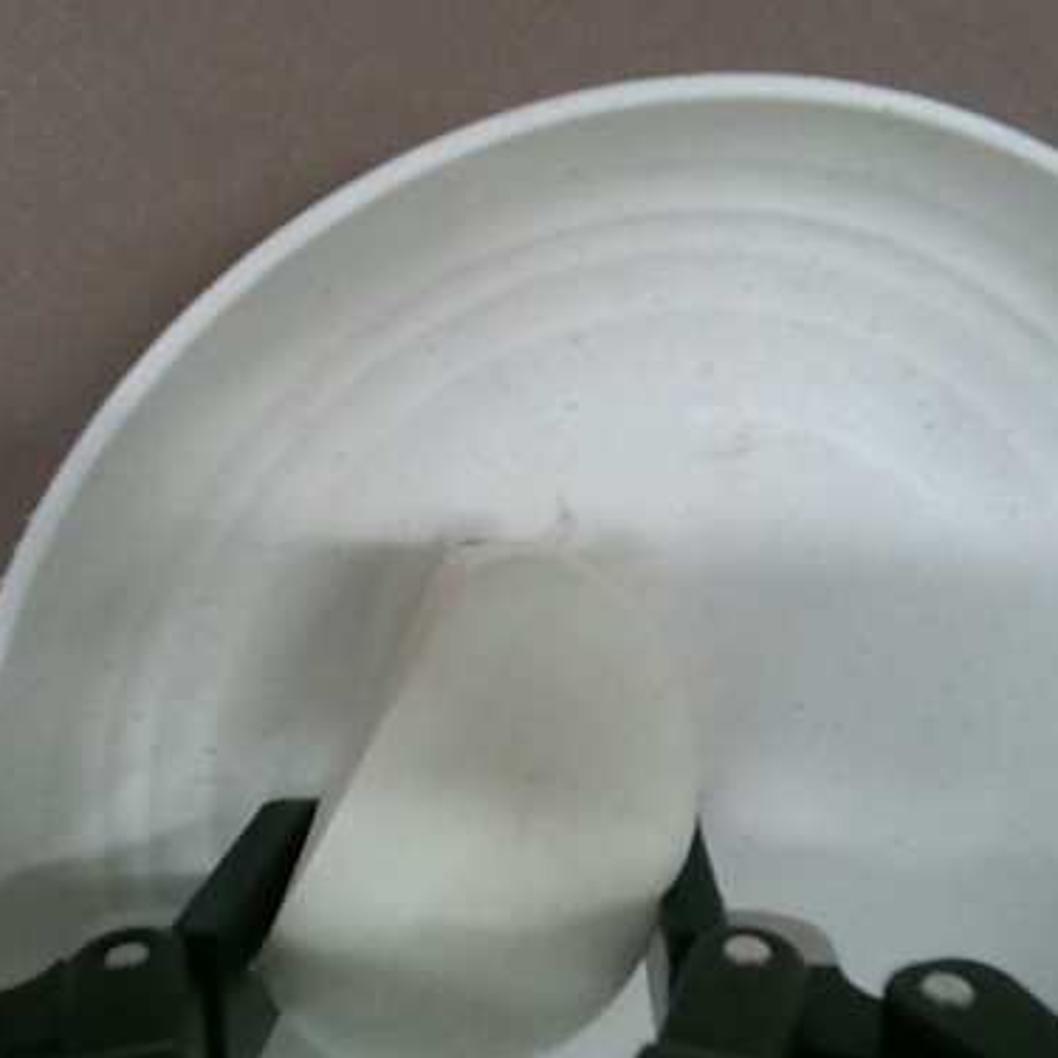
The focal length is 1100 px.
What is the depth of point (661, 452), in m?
0.154
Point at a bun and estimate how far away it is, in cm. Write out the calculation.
Position in the image: (500, 825)
Edge pixels: (350, 764), (662, 895)
Apparent span = √((662 - 350)² + (895 - 764)²) = 338 px
Real span ≈ 4.0 cm
Distance from the camera = focal length × real span / apparent span = 1100 × 4.0 / 338 = 13.0 cm
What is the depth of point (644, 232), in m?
0.143
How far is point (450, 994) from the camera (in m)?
0.123
